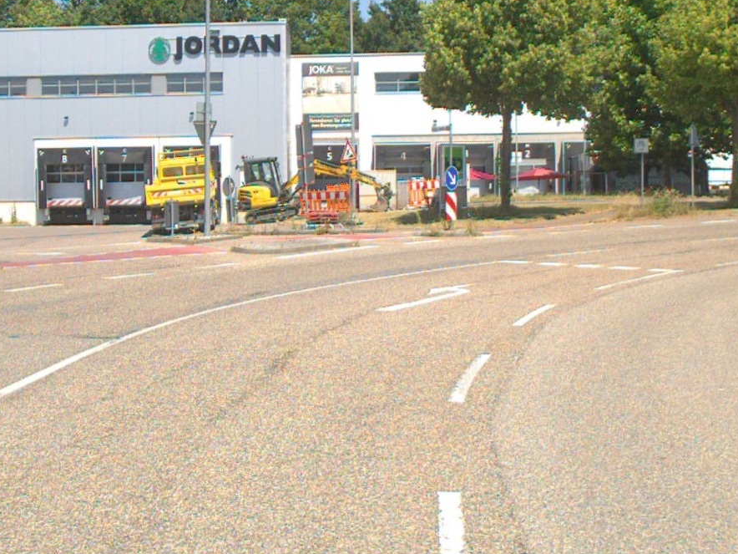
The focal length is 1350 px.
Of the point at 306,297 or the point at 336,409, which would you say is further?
the point at 306,297

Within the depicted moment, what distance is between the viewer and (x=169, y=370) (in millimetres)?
11271

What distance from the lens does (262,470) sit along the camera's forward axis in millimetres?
7388

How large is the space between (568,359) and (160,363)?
365cm

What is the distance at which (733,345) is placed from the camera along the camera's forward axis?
541 inches

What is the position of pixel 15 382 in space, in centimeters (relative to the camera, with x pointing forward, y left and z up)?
(1066, 283, -81)

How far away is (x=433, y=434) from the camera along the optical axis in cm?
860

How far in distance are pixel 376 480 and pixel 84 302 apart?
1103cm

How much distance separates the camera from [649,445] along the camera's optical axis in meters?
8.30

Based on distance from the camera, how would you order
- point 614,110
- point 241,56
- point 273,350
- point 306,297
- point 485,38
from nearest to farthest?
point 273,350
point 306,297
point 485,38
point 614,110
point 241,56

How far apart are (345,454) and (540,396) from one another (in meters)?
2.70

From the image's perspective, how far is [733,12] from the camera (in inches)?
1793

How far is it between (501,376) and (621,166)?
50.9m

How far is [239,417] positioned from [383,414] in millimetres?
1003

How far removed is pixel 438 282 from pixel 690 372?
10.2 metres

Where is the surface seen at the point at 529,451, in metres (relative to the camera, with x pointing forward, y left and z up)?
(8.18, -0.94, -0.97)

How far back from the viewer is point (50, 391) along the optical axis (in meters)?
10.1

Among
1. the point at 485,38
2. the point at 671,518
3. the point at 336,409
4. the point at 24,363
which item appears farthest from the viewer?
the point at 485,38

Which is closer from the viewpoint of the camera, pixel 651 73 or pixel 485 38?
pixel 485 38

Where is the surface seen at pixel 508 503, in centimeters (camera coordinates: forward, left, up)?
(681, -68, -106)

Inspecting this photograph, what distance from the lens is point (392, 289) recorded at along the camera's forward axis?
2020cm

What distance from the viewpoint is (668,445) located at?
8380 millimetres

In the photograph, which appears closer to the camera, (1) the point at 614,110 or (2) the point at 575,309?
(2) the point at 575,309
